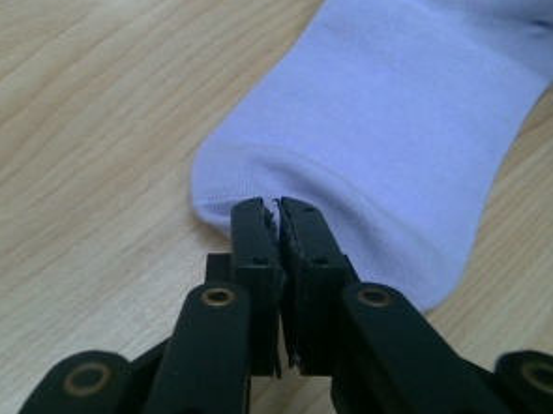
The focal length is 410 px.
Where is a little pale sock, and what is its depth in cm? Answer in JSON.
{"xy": [370, 132], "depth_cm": 12.0}
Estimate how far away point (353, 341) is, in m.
0.07
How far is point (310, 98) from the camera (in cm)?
12.5
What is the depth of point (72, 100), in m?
0.14
